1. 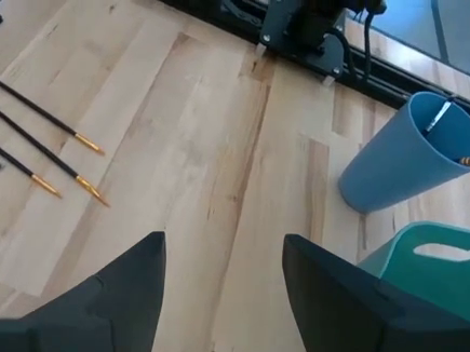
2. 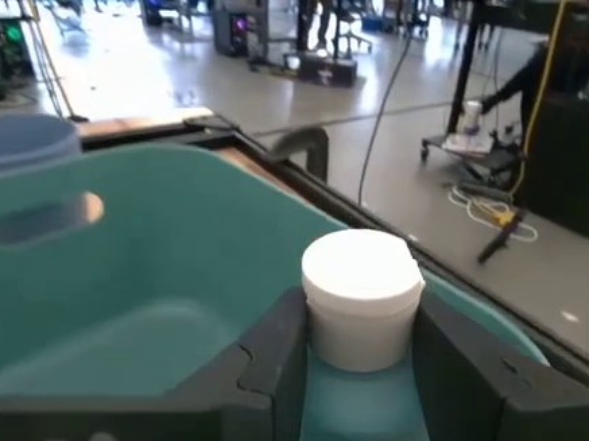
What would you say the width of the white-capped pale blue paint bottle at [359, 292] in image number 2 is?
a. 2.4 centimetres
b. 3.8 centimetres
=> a
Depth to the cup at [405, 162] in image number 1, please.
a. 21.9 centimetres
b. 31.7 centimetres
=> b
